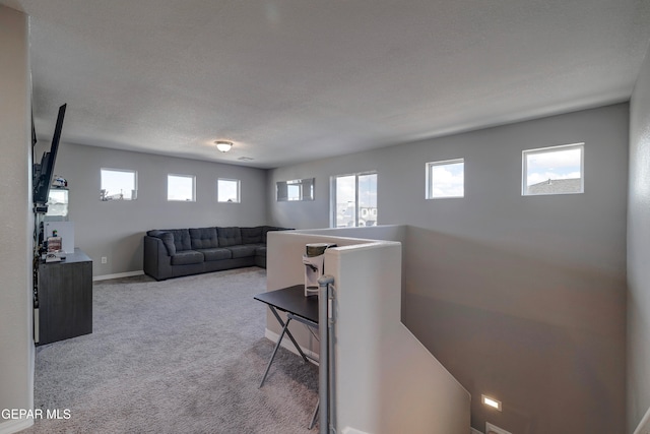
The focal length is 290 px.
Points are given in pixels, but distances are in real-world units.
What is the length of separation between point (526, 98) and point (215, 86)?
3.18 m

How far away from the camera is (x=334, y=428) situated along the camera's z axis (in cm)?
161

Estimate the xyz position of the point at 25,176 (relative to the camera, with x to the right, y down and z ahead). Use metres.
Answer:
(-1.86, -0.25, 1.79)

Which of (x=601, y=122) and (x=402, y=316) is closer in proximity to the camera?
(x=601, y=122)

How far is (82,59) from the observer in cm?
230

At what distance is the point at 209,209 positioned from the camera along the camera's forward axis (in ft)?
23.4

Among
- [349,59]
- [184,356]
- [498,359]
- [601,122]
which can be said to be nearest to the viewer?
[349,59]

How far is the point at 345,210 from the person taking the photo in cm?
638

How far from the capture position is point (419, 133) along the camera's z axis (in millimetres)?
4480

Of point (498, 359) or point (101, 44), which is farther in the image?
point (498, 359)

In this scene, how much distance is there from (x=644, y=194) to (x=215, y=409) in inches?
139

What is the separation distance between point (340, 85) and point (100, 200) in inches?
211

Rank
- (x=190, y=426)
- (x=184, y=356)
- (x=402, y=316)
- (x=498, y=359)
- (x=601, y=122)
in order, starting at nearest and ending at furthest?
(x=190, y=426) < (x=184, y=356) < (x=601, y=122) < (x=498, y=359) < (x=402, y=316)

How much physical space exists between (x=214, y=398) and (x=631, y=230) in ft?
13.3

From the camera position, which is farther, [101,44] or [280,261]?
[280,261]

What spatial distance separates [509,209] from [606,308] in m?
1.47

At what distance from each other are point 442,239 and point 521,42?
3.05m

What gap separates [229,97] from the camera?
3031mm

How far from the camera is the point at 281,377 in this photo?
2348 mm

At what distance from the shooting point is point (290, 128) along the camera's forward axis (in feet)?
13.8

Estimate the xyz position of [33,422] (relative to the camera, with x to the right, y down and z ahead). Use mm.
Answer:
(-1838, 1291, 1812)

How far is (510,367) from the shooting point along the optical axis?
3.87 metres

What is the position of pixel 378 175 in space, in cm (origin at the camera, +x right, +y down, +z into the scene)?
(103, -80, 555)
